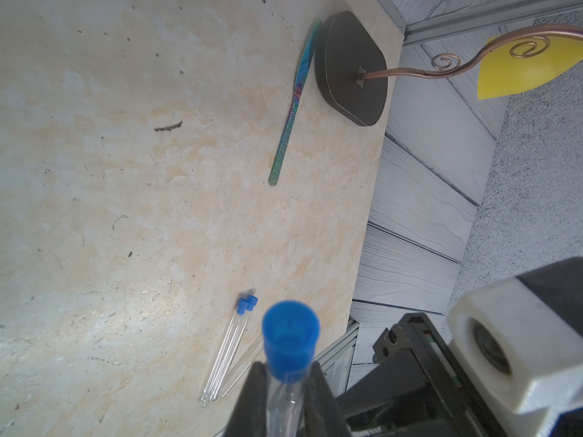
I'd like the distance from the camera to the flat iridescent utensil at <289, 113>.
0.355 metres
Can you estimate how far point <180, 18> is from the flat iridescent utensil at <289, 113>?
0.165 metres
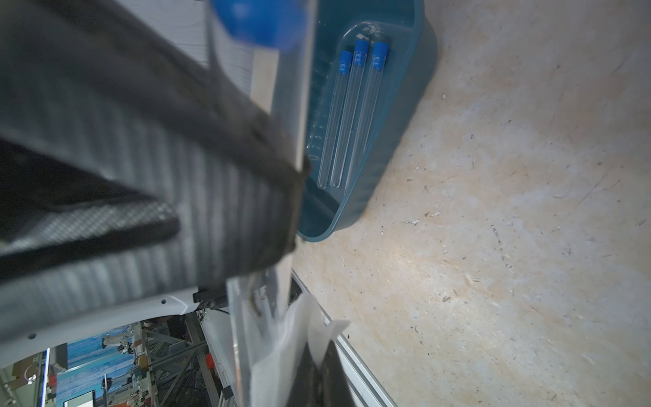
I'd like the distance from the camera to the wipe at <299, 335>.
0.084 metres
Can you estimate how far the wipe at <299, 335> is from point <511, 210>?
0.194 metres
